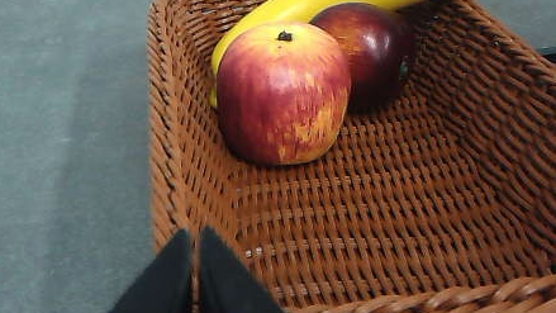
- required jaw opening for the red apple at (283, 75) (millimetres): 66
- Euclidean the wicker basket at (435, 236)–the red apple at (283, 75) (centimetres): 10.1
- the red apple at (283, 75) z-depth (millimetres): 274
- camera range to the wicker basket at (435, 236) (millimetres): 263
